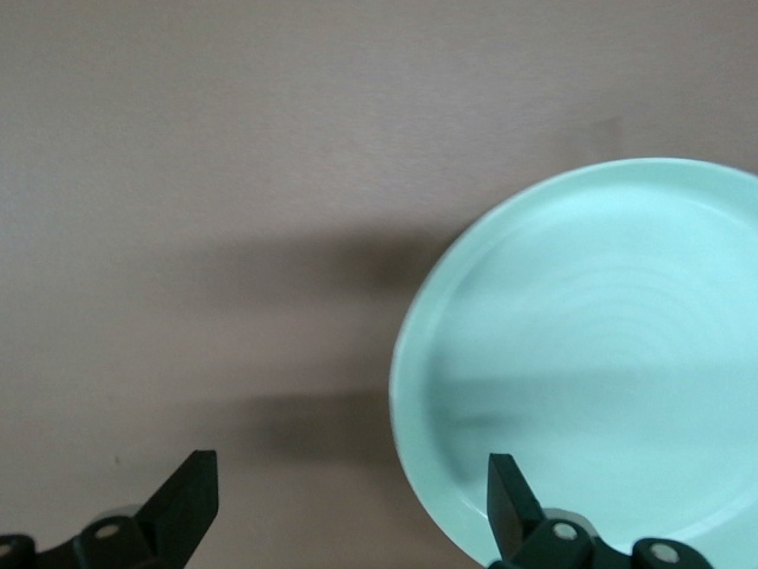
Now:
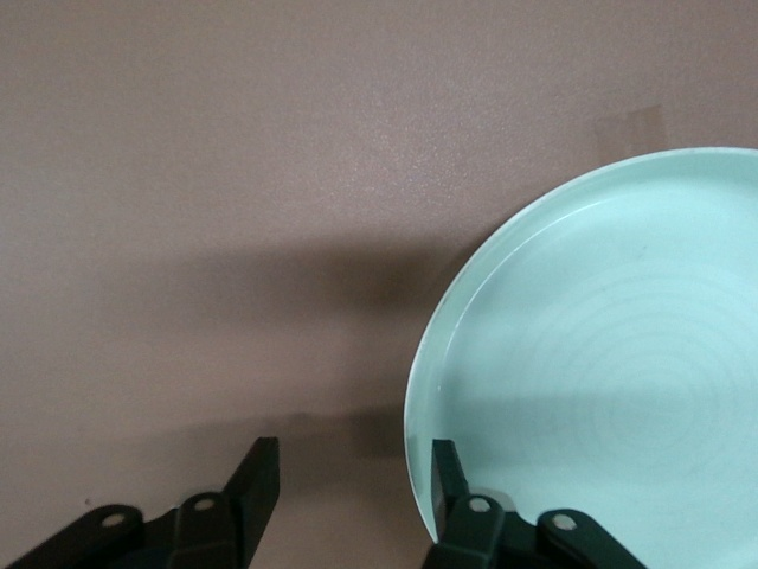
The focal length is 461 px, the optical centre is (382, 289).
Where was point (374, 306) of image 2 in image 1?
[368, 292]
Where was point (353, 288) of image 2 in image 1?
[349, 276]
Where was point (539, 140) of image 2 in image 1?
[514, 147]
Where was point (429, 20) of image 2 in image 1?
[417, 40]
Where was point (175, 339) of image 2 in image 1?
[193, 319]
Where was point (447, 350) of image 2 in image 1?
[431, 331]
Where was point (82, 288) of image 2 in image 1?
[111, 274]
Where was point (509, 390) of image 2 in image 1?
[486, 367]
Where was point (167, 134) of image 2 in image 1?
[186, 138]
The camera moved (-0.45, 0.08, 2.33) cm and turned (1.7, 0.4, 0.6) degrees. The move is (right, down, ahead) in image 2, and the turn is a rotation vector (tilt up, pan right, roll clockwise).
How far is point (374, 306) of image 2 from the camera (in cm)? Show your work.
In image 1: (368, 292)
Lens distortion: small
Without the rotation = (368, 292) rotated by (-1.7, -0.4, -0.6) degrees = (365, 306)
Parallax in x = 365 − 374 = -9 px, too small to triangulate
Estimated depth ≈ 17.2 cm
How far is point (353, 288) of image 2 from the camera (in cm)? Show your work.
In image 1: (349, 276)
Lens distortion: small
Without the rotation = (349, 276) rotated by (-1.7, -0.4, -0.6) degrees = (346, 290)
Parallax in x = 346 − 353 = -7 px, too small to triangulate
Estimated depth ≈ 17.1 cm
